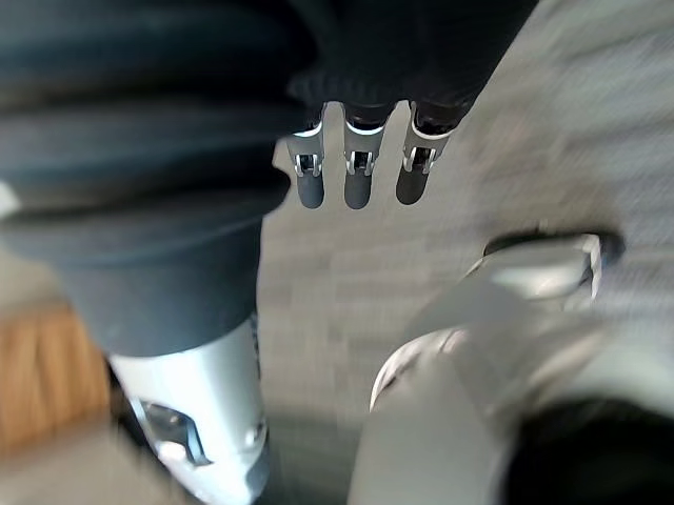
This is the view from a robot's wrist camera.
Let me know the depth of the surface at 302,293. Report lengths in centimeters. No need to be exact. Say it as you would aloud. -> one hundred two centimetres
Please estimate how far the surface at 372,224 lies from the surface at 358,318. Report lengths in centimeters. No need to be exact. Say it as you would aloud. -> twenty-six centimetres
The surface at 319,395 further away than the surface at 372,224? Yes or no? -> yes
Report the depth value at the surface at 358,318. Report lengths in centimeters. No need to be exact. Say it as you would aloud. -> eighty-eight centimetres
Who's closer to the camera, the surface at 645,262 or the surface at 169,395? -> the surface at 169,395
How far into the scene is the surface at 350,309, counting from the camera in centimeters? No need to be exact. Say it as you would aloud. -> ninety centimetres
